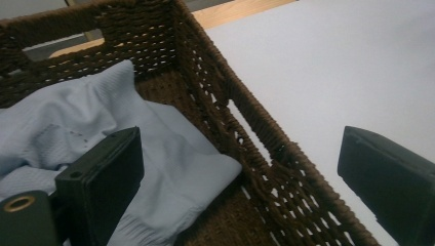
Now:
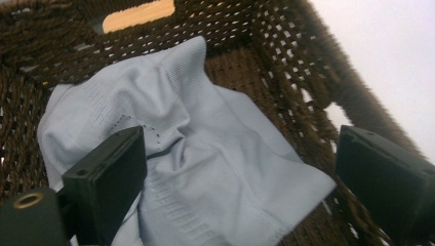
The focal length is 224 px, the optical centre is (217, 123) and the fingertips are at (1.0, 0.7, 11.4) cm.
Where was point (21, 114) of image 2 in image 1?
out of view
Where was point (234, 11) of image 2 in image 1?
[159, 40]
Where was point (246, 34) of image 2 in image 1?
[175, 59]
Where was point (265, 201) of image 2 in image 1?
[182, 188]
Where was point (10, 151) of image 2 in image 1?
out of view
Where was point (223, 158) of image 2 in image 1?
[145, 155]
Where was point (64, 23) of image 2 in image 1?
out of view
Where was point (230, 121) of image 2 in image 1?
[158, 128]
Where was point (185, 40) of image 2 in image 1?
[115, 64]
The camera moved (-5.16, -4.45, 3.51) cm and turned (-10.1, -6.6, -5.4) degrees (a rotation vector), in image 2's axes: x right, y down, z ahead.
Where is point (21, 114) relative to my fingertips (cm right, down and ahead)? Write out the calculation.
In image 1: out of view, so can't triangulate
Depth ≈ 19.8 cm
Right of the camera ≈ -17.6 cm
Down from the camera ≈ -0.8 cm
Offset = (right, down, depth) - fingertips = (-17.6, -0.8, 19.8) - (1.0, 0.7, 11.4) = (-18.6, -1.5, 8.4) cm
Would the fingertips close on that exact spot? no
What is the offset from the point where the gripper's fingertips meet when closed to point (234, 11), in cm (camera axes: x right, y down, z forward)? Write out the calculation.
In image 1: (159, 40)
Lens distortion: small
With the camera's turn undone = (159, 40) rotated by (10.1, 6.6, 5.4) degrees = (192, -10)
Parallax in x = 192 - 234 = -42 px
Pixels from centre = 192 - 217 = -25 px
Depth = (focal length × move right - pixels from centre × move ahead) / parallax = (224 × (-5.16) - (-25) × 3.51) / (-42) = (-1155.84 - (-87.75)) / (-42) = -1068.09 / (-42) = 25.4 cm
Right of the camera = (x - centre x) × depth / focal length = (234 - 217) × 25.4 / 224 = 1.9 cm
Down from the camera = (y - centre y) × depth / focal length = (11 - 123) × 25.4 / 224 = -12.7 cm
Offset = (right, down, depth) - fingertips = (1.9, -12.7, 25.4) - (1.0, 0.7, 11.4) = (0.9, -13.4, 14.0) cm
Would the fingertips close on that exact spot? no
